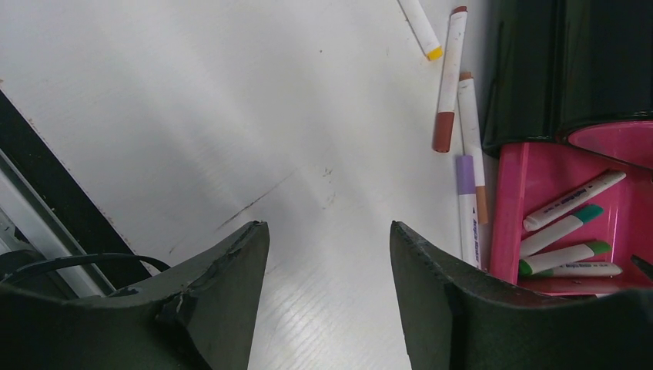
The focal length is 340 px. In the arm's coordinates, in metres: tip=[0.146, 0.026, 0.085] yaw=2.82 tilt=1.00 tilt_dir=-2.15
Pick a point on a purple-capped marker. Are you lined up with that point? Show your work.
Purple-capped marker: pixel (463, 161)
Going straight down, the gripper lands at: (286, 224)
Gap right in the image ≈ 0.140 m
Gap up in the image ≈ 0.048 m
Image right, in the arm's axes = (cos(yaw), sin(yaw)) = (cos(2.82), sin(2.82)) = (-0.949, 0.316)
Image up, in the arm's axes = (-sin(yaw), cos(yaw)) = (-0.316, -0.949)
Move = gap right × image right + gap up × image up = 0.140 × (-0.949, 0.316) + 0.048 × (-0.316, -0.949) = (-0.148, -0.001) m
Goal = tip + move = (0.146, 0.026) + (-0.148, -0.001) = (-0.002, 0.025) m
Length of the move = √((-0.148)² + (-0.001)²) = 0.148 m
Lined up (within 0.02 m)? 0.148 ≥ 0.02, so no
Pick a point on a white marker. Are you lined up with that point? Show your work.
White marker: pixel (572, 200)
Going straight down, the gripper lands at: (286, 224)
Gap right in the image ≈ 0.245 m
Gap up in the image ≈ 0.018 m
Image right, in the arm's axes = (cos(yaw), sin(yaw)) = (cos(2.82), sin(2.82)) = (-0.949, 0.316)
Image up, in the arm's axes = (-sin(yaw), cos(yaw)) = (-0.316, -0.949)
Move = gap right × image right + gap up × image up = 0.245 × (-0.949, 0.316) + 0.018 × (-0.316, -0.949) = (-0.238, 0.060) m
Goal = tip + move = (0.146, 0.026) + (-0.238, 0.060) = (-0.092, 0.086) m
Length of the move = √((-0.238)² + 0.060²) = 0.245 m
Lined up (within 0.02 m)? 0.245 ≥ 0.02, so no
